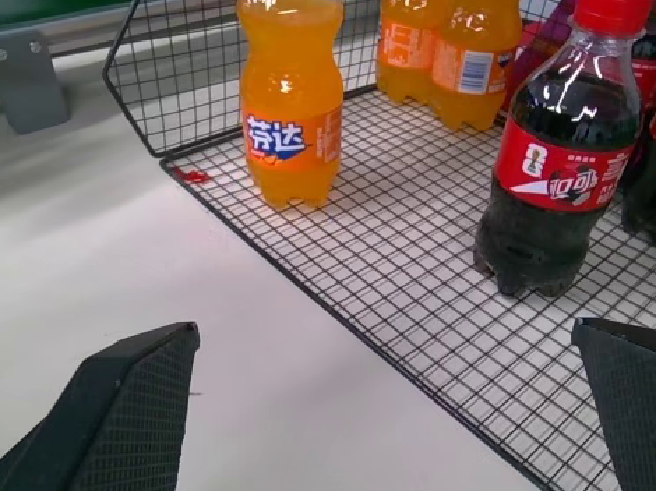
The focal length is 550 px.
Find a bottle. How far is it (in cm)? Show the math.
Pixel: (291, 91)
Opposite edges: (242, 91), (344, 91)
Size in the image = 344 - 242 = 102 px
Real size ≈ 5.9 cm
Depth = focal length · real size / size in the image = 550 · 5.9 / 102 = 31.8 cm
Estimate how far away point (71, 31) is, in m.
0.40
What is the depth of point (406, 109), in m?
0.48
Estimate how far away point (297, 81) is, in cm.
30.6
